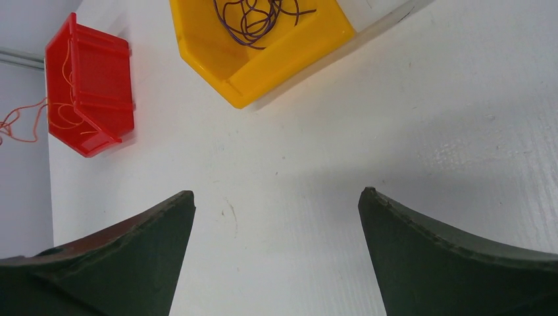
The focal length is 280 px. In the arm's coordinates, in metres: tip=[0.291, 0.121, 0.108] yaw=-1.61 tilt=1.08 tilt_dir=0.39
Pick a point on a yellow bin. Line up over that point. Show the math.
Yellow bin: at (243, 70)
Going straight down, the gripper lands at: (348, 183)
Gap right in the image ≈ -0.071 m
Gap up in the image ≈ 0.092 m
Image right, in the arm's axes = (cos(yaw), sin(yaw)) = (cos(-1.61), sin(-1.61)) = (-0.039, -0.999)
Image up, in the arm's axes = (-sin(yaw), cos(yaw)) = (0.999, -0.039)
Move = gap right × image right + gap up × image up = -0.071 × (-0.039, -0.999) + 0.092 × (0.999, -0.039) = (0.095, 0.067) m
Target = tip + move = (0.291, 0.121) + (0.095, 0.067) = (0.386, 0.188) m
Distance to move = √(0.095² + 0.067²) = 0.116 m
Lined up before the move (within 0.02 m)? 0.116 ≥ 0.02, so no
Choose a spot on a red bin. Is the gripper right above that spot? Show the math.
Red bin: at (86, 52)
Going straight down, the gripper lands at: (348, 183)
Gap right in the image ≈ -0.353 m
Gap up in the image ≈ 0.173 m
Image right, in the arm's axes = (cos(yaw), sin(yaw)) = (cos(-1.61), sin(-1.61)) = (-0.039, -0.999)
Image up, in the arm's axes = (-sin(yaw), cos(yaw)) = (0.999, -0.039)
Move = gap right × image right + gap up × image up = -0.353 × (-0.039, -0.999) + 0.173 × (0.999, -0.039) = (0.187, 0.346) m
Target = tip + move = (0.291, 0.121) + (0.187, 0.346) = (0.478, 0.467) m
Distance to move = √(0.187² + 0.346²) = 0.393 m
Lined up (within 0.02 m)? 0.393 ≥ 0.02, so no
